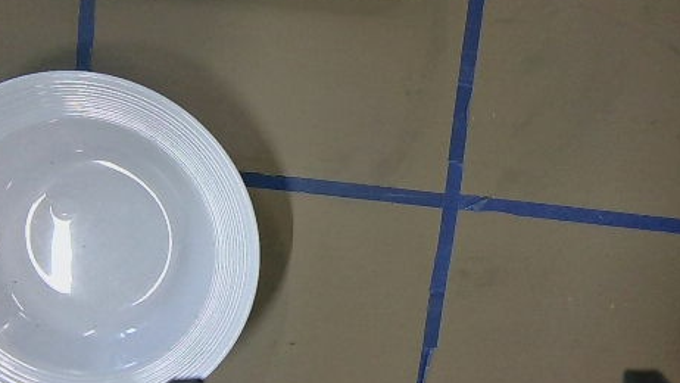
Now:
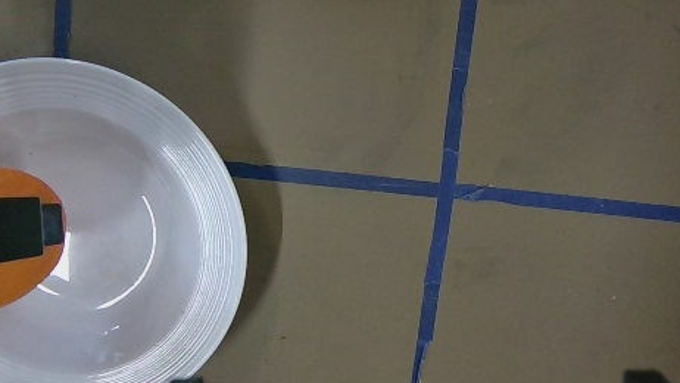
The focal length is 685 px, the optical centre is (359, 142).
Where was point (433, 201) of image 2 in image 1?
[438, 211]
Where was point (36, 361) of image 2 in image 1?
[53, 364]
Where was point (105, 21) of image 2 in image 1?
[126, 36]
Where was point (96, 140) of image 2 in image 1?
[116, 150]
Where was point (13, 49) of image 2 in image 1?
[38, 62]
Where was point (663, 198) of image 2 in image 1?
[659, 209]
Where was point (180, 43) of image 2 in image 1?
[197, 58]
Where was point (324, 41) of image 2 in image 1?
[335, 58]
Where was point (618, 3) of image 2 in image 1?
[616, 23]
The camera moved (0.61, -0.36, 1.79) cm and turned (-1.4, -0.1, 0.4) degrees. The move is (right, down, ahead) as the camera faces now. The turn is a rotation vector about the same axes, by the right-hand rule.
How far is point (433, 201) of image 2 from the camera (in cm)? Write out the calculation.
Same point in image 1: (438, 211)
Lens distortion: small
Without the rotation = (438, 211) rotated by (1.4, 0.1, -0.4) degrees = (439, 194)
Shift in y = 194 - 201 = -7 px, too small to triangulate
Estimated depth ≈ 43.4 cm
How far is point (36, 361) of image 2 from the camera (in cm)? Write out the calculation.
Same point in image 1: (53, 364)
Lens distortion: small
Without the rotation = (53, 364) rotated by (1.4, 0.1, -0.4) degrees = (58, 348)
Shift in x = 58 - 36 = 22 px
Pixels from centre = 58 - 359 = -301 px
Depth = (focal length * move right - pixels from centre * move ahead) / shift = (685 * 0.61 - (-301) * 1.79) / 22 = (417.85 - (-538.79)) / 22 = 956.64 / 22 = 43.5 cm
